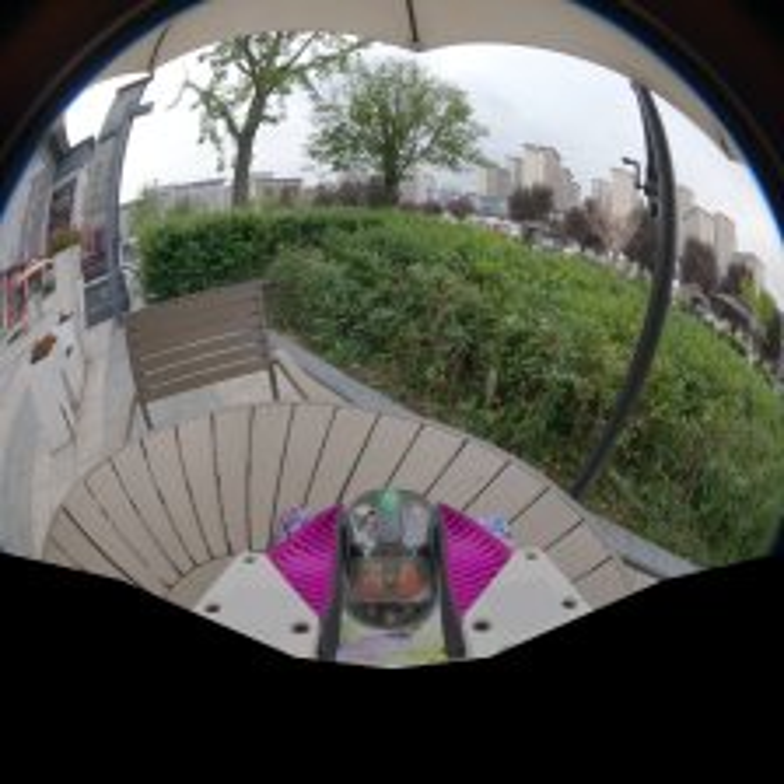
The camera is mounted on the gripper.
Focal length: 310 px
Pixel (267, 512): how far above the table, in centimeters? Pixel (267, 512) is 0.0 centimeters above the table.
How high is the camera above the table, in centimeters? The camera is 30.6 centimeters above the table.
